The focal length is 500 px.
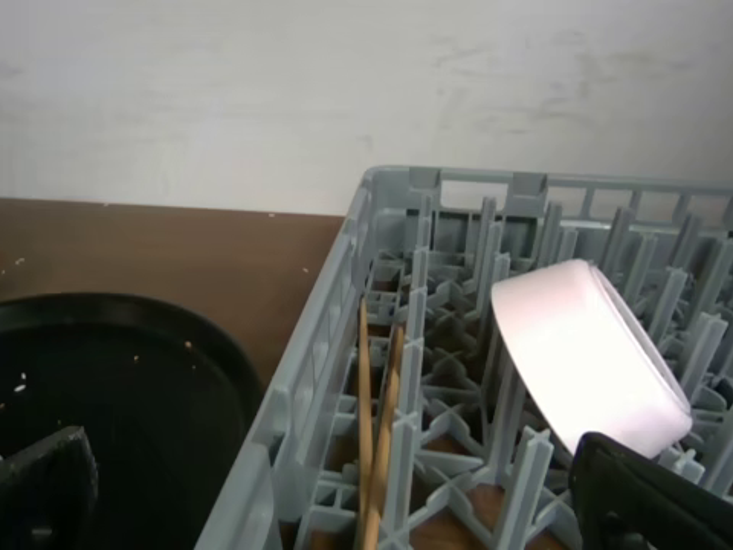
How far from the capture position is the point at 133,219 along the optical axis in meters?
0.621

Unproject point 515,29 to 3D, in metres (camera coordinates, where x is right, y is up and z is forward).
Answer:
(0.154, 0.256, 0.528)

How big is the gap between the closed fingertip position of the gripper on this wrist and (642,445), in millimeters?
186

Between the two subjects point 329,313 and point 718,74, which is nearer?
point 329,313

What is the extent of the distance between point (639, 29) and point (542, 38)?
92mm

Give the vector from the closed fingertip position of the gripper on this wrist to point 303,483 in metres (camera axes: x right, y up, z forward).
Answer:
(-0.023, -0.067, 0.145)

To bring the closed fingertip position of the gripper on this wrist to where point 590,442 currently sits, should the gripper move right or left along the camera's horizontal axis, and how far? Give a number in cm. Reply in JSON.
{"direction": "right", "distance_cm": 4.8}

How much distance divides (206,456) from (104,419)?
8.3cm

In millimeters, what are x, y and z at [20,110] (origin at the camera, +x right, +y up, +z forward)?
(-458, 217, 614)

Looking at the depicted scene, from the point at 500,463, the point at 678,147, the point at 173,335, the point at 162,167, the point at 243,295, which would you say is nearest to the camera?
the point at 500,463

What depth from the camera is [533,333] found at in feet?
0.790

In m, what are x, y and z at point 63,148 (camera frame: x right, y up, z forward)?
(-0.411, 0.171, 0.635)

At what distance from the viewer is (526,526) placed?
0.725ft

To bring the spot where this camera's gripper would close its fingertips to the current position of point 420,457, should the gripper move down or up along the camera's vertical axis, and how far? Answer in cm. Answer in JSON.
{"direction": "down", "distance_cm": 6.9}

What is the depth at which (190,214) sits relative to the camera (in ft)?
2.104

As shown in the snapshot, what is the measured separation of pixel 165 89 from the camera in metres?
0.586

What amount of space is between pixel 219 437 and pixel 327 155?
393 mm

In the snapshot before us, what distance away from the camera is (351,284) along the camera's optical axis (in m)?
0.359

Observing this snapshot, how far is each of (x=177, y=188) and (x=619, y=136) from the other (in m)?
0.540

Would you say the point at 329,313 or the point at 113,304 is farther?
the point at 113,304

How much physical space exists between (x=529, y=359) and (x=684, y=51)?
0.465m

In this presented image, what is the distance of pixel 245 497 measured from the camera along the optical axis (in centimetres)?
16.5

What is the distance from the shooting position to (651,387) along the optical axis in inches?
8.81

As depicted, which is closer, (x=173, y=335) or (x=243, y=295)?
(x=173, y=335)

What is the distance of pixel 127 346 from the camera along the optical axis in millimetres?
384

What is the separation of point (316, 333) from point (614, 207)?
37.7cm

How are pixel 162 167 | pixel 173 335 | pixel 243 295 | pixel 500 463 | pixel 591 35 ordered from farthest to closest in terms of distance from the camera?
pixel 162 167 → pixel 591 35 → pixel 243 295 → pixel 173 335 → pixel 500 463
